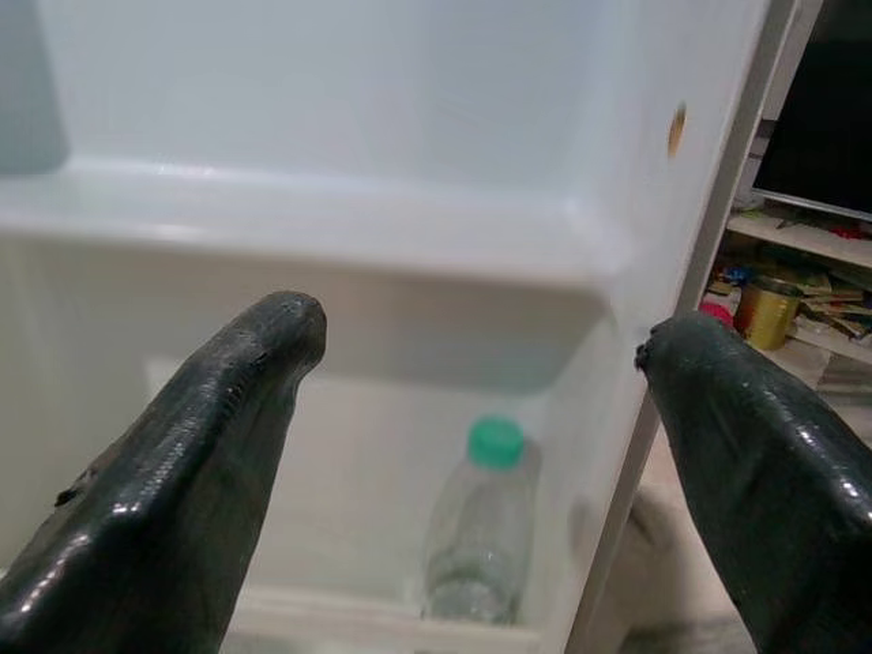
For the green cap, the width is 3.0 centimetres.
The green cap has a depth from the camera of 29.3 centimetres.
